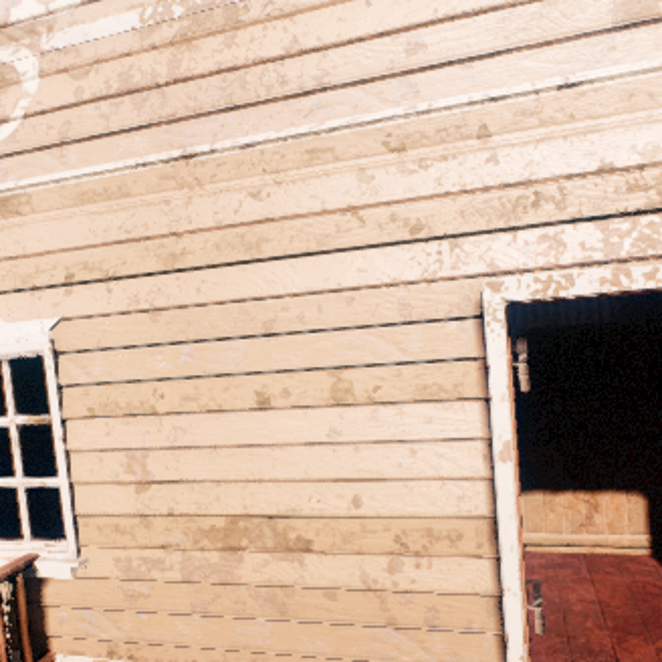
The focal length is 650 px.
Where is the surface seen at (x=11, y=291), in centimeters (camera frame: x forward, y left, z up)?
(415, 211, 25)

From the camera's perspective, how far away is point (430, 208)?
11.4ft

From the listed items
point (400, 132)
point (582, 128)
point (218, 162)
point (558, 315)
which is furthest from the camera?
point (558, 315)

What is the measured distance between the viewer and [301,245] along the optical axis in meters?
3.64

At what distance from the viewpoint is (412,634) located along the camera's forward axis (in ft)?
11.7

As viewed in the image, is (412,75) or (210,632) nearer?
(412,75)

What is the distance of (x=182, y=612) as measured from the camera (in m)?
3.91

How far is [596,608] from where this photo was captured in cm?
457

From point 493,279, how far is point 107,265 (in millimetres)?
2290

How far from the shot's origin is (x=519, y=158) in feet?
11.0

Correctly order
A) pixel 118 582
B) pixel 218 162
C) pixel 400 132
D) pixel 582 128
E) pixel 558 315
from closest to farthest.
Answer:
pixel 582 128, pixel 400 132, pixel 218 162, pixel 118 582, pixel 558 315

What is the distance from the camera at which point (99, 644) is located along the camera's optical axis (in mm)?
4095

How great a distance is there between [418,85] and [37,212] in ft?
8.06

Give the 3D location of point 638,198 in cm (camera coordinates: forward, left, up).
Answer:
(322, -145, 62)

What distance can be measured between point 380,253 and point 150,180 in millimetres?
1467

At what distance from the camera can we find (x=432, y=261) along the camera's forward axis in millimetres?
3471

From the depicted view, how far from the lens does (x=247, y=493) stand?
379cm

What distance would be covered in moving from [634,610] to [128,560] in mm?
3494

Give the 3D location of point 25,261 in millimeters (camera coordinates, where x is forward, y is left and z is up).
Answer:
(4121, 1992, 444)

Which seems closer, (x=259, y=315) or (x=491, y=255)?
(x=491, y=255)

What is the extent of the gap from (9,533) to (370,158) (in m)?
4.57

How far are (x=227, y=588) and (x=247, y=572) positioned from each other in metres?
0.19
